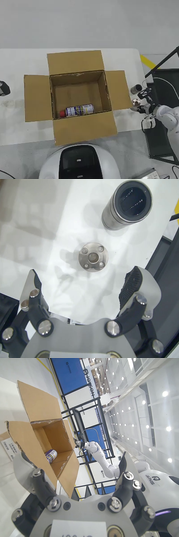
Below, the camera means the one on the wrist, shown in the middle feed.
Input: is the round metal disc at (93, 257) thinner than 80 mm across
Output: Yep
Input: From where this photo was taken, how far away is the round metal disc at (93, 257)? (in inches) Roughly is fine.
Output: 7 in
